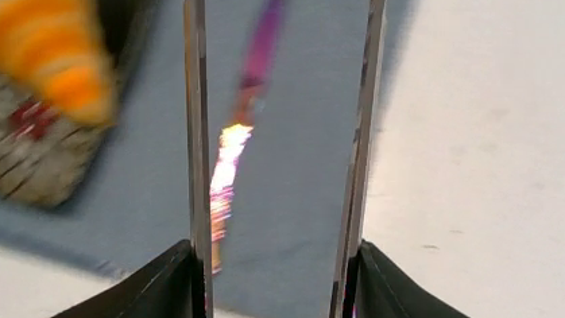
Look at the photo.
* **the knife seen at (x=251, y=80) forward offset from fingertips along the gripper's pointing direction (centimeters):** 21.3
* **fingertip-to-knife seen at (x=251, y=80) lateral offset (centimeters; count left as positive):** +2.8
